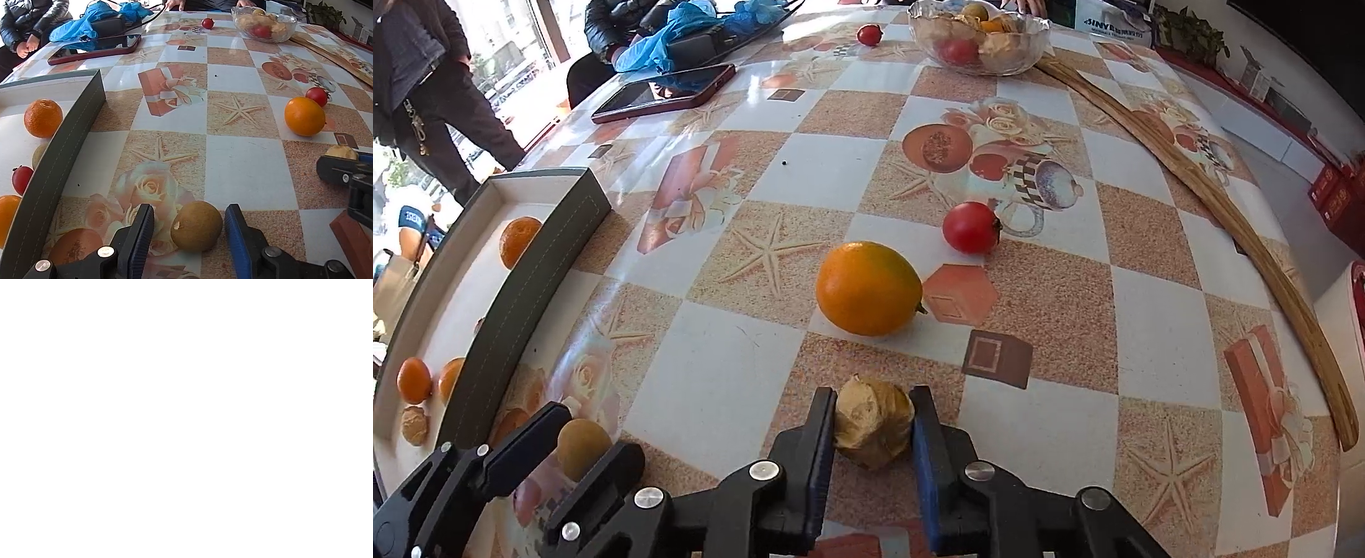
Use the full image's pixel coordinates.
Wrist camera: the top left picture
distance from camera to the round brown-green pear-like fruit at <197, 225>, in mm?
It's 105 mm away.
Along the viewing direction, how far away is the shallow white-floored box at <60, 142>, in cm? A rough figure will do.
Looks like 13 cm.
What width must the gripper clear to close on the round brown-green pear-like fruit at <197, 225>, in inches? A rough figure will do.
1 in or so.
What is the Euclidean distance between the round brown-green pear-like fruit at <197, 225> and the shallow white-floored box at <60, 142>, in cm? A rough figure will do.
About 11 cm, straight-line.
